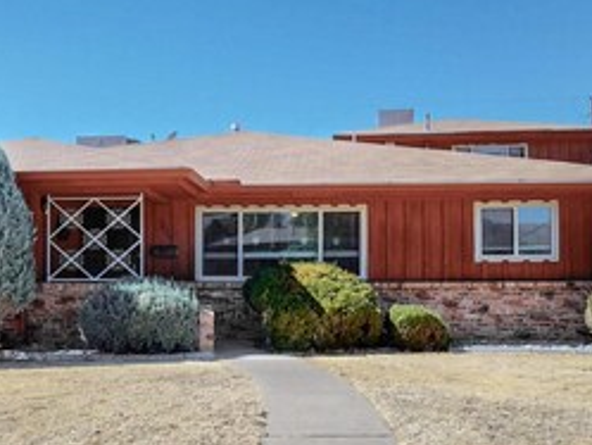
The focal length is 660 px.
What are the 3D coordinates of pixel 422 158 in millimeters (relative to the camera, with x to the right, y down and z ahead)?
(2596, -1307, 14164)

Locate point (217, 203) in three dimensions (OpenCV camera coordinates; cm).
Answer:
(-157, -34, 1279)

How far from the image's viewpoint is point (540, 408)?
616cm

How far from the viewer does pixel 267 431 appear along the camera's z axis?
4.99m

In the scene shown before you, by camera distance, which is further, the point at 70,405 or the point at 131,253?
the point at 131,253

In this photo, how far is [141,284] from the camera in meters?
10.4

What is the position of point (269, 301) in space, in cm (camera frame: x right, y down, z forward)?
(-46, 130, 1065)

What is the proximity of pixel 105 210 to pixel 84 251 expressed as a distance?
0.88 m

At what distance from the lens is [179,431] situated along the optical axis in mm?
4897

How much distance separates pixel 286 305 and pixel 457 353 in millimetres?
2766

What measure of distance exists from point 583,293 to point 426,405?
787 centimetres

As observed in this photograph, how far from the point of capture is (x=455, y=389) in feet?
23.1

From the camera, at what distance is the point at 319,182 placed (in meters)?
12.3

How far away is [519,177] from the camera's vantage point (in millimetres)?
12632

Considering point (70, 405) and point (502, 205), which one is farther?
point (502, 205)

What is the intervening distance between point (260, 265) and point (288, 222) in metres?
1.02

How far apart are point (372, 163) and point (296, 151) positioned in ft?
7.00

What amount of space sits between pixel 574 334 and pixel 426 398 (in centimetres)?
730

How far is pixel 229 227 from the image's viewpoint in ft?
42.3

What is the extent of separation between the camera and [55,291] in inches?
456
